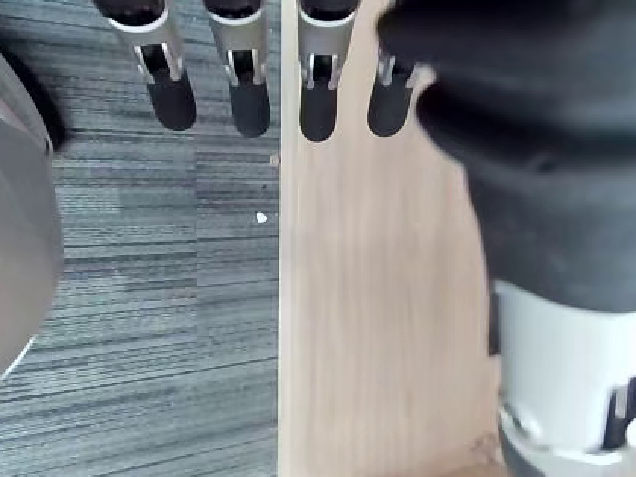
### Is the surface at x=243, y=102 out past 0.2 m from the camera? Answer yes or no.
no

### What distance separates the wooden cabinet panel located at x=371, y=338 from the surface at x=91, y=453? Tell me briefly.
0.385 m or so.

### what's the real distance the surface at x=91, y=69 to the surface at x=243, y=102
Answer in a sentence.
I'd say 0.459 m.

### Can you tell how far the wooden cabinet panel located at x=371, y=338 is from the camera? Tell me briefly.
Maybe 0.665 m.

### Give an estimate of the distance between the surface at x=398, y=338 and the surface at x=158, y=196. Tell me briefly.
Roughly 0.390 m.

